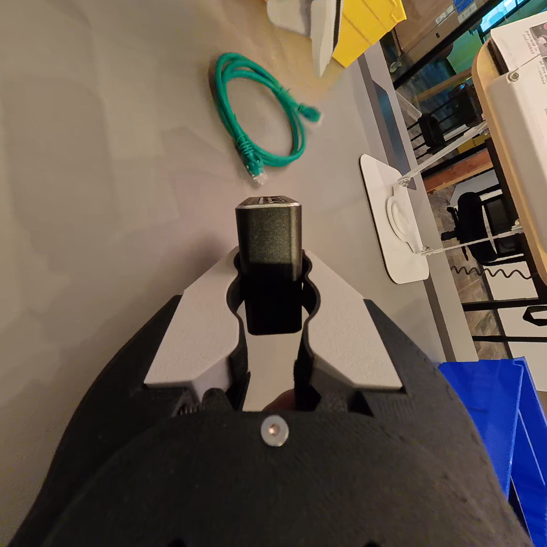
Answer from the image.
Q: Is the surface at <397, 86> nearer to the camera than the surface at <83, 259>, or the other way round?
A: the surface at <83, 259>
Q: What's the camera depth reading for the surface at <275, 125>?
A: ~10.5 in
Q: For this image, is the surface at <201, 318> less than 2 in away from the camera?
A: no
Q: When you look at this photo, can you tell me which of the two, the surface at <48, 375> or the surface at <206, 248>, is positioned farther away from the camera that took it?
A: the surface at <206, 248>
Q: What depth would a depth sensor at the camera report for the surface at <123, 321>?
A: ~5.5 in
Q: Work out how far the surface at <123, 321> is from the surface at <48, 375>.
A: ~1.6 in
